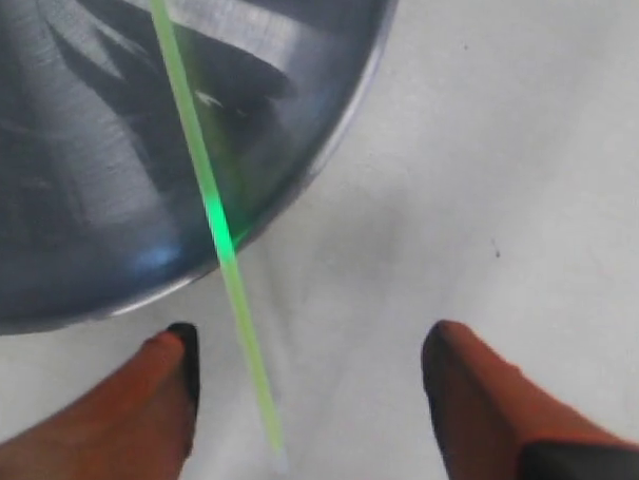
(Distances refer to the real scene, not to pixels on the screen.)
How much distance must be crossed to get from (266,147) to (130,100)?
4.5 cm

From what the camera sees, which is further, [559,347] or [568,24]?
[559,347]

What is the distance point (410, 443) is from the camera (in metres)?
0.192

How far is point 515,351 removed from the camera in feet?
0.604

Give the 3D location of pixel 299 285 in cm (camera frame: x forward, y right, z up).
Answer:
(17.9, -0.7, -1.6)

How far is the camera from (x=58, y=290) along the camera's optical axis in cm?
17.1

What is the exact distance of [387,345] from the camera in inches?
7.23

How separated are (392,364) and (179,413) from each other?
3.80 inches

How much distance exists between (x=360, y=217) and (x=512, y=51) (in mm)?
71

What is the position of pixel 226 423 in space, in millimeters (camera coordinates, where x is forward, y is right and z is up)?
(190, -33, -66)

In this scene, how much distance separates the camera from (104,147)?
16.6cm

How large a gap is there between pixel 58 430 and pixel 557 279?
15.8cm

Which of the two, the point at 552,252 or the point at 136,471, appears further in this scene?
the point at 552,252

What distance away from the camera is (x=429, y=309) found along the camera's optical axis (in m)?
0.181

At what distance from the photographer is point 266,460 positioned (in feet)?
0.634

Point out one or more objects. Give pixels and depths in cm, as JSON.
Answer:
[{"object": "plate", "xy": [78, 202], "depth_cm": 16.9}, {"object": "stick", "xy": [210, 209], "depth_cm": 16.5}]

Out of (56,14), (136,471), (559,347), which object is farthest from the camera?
(559,347)

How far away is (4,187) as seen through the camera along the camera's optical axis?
0.549ft
